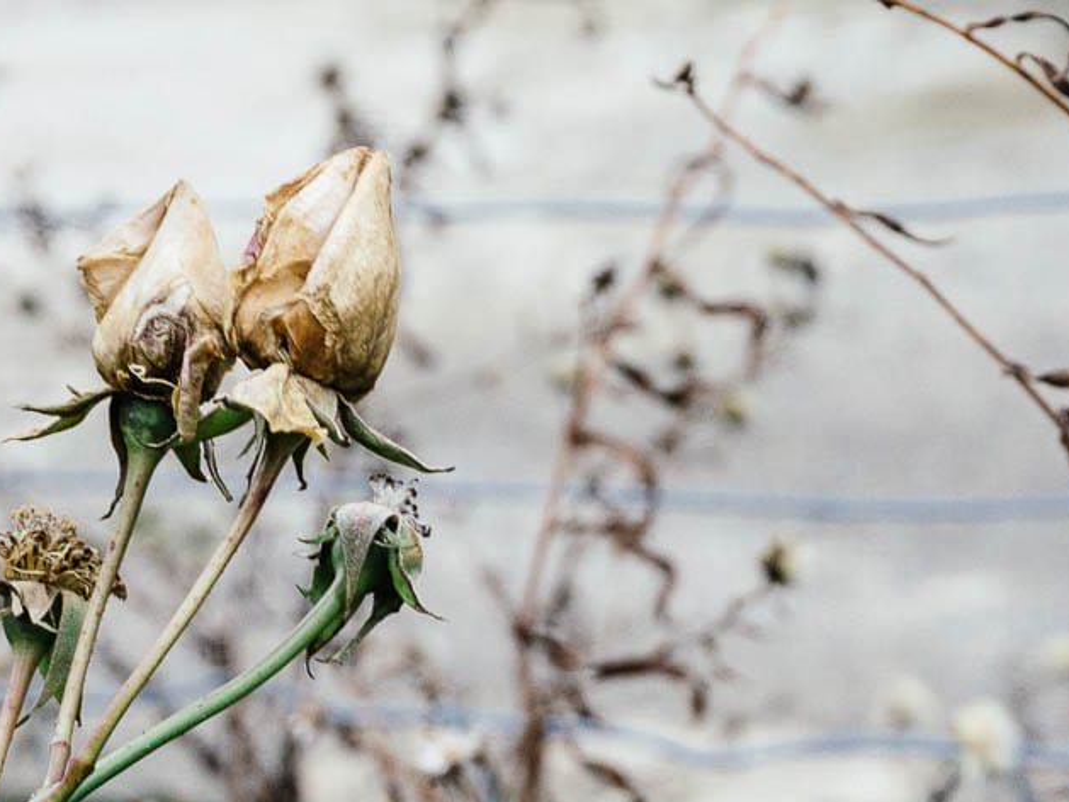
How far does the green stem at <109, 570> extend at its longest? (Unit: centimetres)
approx. 6.5 cm
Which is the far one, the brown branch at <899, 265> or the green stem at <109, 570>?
the brown branch
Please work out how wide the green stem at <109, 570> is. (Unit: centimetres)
approx. 0.3 cm
